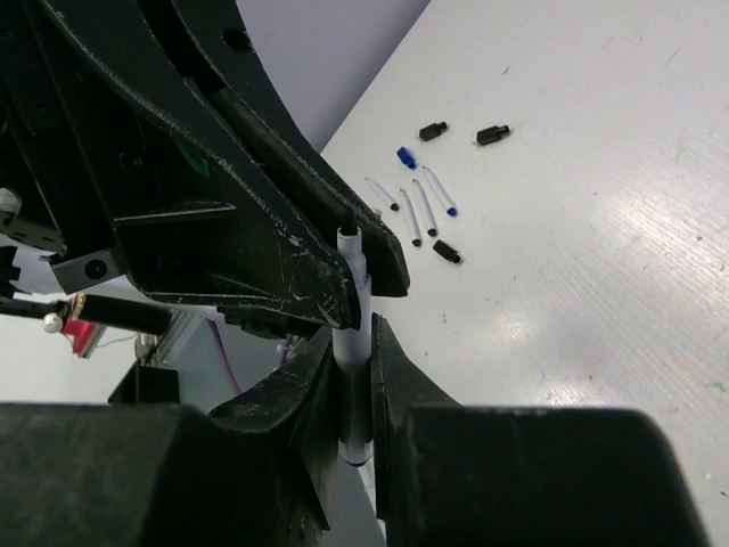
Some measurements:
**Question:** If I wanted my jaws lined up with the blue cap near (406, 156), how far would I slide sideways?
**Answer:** It's 42 millimeters to the right.

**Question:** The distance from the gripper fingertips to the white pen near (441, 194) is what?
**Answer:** Around 382 millimeters to the white pen near (441, 194).

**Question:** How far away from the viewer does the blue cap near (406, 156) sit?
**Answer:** I'd estimate 554 millimeters.

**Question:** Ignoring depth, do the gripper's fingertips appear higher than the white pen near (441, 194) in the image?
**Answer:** No.

